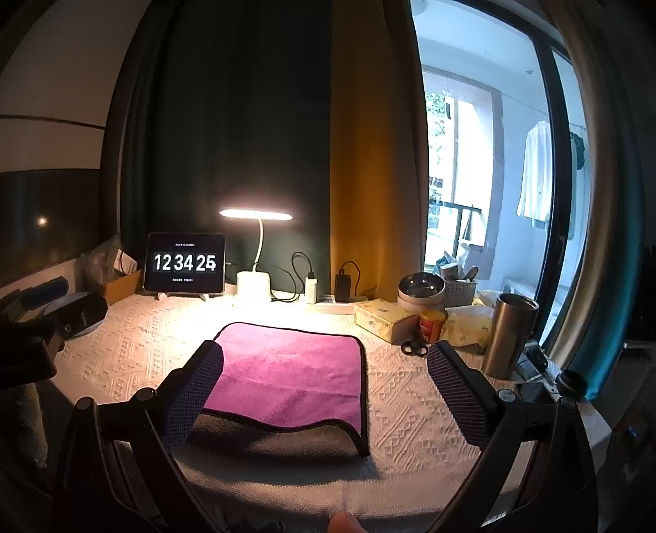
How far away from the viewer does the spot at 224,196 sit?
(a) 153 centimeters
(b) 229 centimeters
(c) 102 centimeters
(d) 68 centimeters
d
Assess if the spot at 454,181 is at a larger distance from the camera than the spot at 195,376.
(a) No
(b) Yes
b
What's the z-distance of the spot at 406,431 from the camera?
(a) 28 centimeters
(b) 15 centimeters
a
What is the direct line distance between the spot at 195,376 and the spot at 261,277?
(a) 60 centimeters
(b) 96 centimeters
a
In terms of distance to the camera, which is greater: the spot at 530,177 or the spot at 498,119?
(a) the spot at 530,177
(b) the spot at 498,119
b
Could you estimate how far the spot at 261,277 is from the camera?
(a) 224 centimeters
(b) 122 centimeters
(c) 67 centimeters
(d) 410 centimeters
c
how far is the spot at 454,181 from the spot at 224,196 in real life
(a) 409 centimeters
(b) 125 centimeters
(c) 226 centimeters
c
